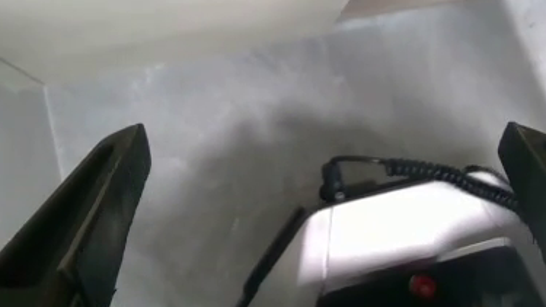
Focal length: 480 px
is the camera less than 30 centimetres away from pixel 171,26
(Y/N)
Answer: N
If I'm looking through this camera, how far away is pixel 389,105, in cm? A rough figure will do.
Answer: 79 centimetres
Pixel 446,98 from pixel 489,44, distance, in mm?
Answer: 129 millimetres
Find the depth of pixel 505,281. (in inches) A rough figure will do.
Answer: 23 inches
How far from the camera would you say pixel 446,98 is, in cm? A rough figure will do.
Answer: 81 centimetres
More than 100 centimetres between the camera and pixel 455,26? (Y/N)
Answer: N
